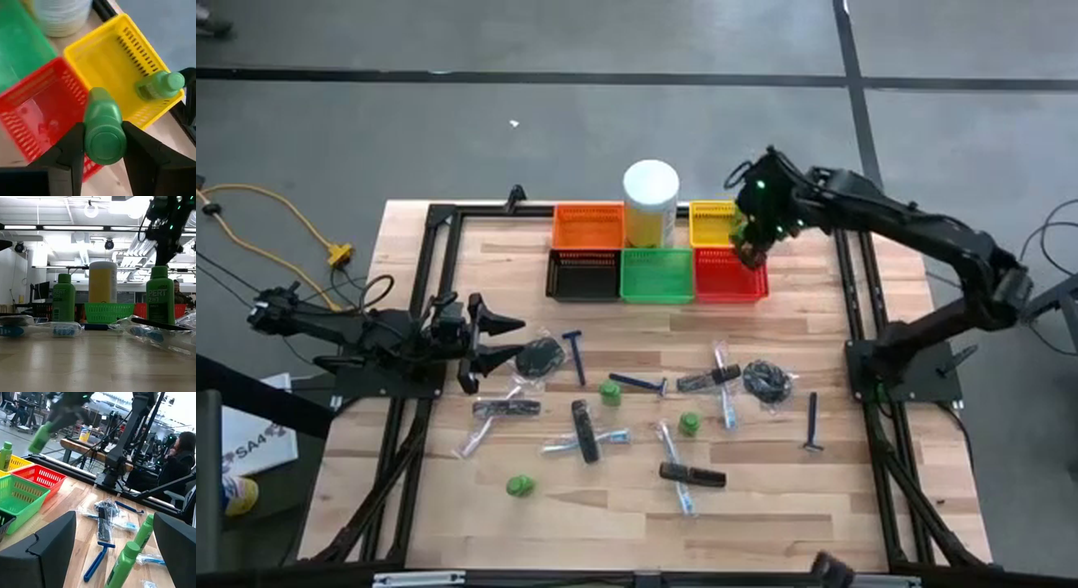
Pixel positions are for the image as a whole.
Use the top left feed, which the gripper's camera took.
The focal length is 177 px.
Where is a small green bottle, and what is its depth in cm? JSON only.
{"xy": [102, 128], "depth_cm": 8.4}
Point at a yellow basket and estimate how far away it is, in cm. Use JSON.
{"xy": [120, 60], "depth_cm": 30.3}
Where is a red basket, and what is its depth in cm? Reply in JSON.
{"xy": [38, 117], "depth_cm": 27.6}
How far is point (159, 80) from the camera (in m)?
0.23
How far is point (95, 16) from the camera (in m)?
0.31
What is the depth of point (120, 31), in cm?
27.8
